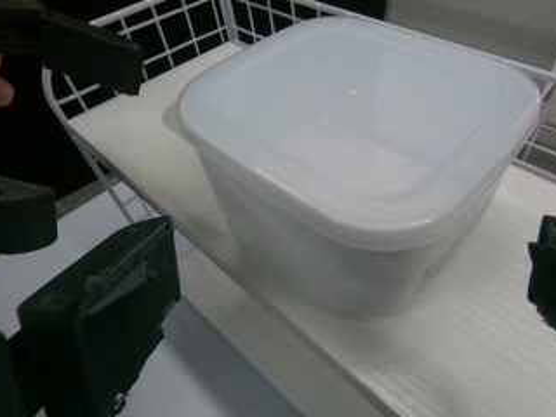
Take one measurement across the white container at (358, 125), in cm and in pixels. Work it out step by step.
Real size ≈ 12.3 cm
Edges: (267, 247), (412, 37)
Size in pixels = sqrt((412 - 267)^2 + (247 - 37)^2) = 255 px
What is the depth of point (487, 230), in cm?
18.3
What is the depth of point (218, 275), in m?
0.39
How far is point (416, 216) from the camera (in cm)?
11.3
